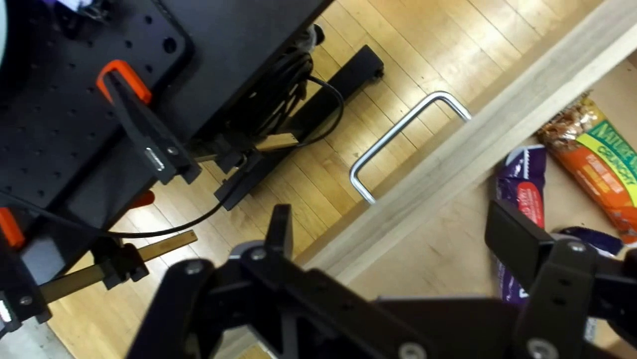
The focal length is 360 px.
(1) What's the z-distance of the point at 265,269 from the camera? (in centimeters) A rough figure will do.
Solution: around 10 centimeters
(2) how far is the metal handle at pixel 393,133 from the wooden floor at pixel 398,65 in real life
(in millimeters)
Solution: around 763 millimeters
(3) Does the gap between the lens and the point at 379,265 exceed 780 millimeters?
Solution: no
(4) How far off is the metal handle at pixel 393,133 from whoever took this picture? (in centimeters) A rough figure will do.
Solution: around 30 centimeters
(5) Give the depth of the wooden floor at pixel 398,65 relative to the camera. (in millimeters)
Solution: around 1000 millimeters
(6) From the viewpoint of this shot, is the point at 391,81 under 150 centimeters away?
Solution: yes
